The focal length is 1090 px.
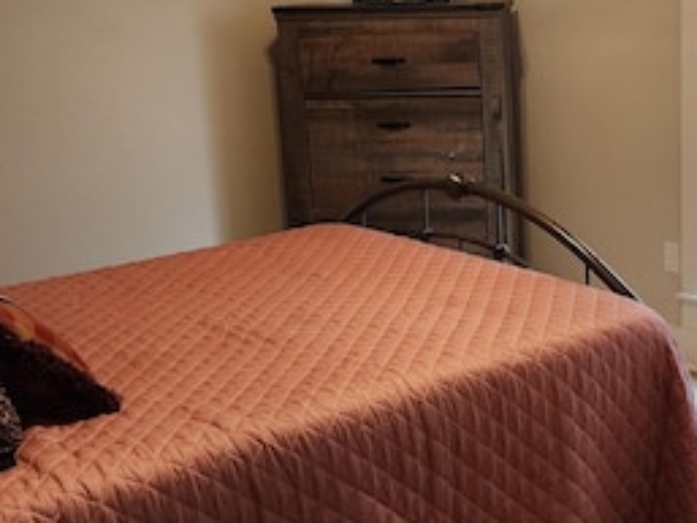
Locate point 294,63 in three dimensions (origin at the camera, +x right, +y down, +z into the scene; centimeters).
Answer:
(-19, -72, 399)

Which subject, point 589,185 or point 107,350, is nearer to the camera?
point 107,350

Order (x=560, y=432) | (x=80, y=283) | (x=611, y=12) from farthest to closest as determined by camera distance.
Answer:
(x=611, y=12)
(x=80, y=283)
(x=560, y=432)

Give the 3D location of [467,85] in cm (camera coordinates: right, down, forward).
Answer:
(43, -63, 385)

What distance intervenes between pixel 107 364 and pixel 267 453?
0.54 metres

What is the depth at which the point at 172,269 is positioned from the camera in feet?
9.50

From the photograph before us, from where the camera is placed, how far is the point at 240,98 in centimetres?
422

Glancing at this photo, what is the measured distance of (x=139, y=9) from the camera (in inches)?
156

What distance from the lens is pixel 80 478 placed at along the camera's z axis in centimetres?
173

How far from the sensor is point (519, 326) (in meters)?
2.22

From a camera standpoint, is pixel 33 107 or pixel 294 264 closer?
pixel 294 264

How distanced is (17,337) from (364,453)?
23.5 inches

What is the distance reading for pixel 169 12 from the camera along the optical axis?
158 inches

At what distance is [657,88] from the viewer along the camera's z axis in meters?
3.66

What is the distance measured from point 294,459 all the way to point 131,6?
252cm

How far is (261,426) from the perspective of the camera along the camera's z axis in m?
1.84

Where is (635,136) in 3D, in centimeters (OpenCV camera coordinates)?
(103, -45, 379)

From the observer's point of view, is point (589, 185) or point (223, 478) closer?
point (223, 478)

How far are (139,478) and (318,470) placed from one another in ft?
0.93

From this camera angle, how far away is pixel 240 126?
4.24 metres

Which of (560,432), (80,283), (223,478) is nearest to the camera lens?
(223,478)

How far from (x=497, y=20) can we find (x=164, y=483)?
2.55m

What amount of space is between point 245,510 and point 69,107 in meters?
2.39
